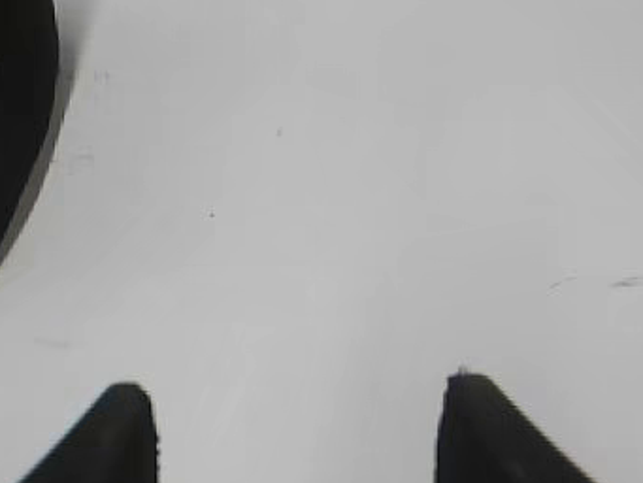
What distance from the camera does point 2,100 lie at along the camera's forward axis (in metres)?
0.381

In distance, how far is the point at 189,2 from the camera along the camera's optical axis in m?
0.485

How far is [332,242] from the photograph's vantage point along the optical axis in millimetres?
398

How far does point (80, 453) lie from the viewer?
95 millimetres

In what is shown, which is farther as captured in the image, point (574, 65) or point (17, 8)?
point (574, 65)

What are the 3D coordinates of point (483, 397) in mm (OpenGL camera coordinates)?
(20, -19, -111)

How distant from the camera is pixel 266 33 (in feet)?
1.545

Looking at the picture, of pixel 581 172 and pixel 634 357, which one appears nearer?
pixel 634 357

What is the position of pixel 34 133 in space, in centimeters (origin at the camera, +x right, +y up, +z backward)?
(-12.4, 4.7, -40.0)

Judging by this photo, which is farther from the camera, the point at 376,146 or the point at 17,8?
the point at 376,146

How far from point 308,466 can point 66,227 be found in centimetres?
15.3

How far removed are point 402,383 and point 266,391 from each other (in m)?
0.053

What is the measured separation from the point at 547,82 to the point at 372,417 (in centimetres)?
19.5

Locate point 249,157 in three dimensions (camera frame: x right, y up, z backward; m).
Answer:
(-0.033, 0.039, -0.425)

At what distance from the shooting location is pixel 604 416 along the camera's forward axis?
350mm

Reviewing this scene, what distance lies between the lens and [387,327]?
0.373 meters

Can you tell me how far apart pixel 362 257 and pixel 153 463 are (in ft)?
0.929

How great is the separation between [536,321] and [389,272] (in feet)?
0.207

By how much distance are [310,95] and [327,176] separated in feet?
0.166

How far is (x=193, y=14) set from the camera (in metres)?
0.480

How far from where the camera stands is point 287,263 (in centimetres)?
39.2
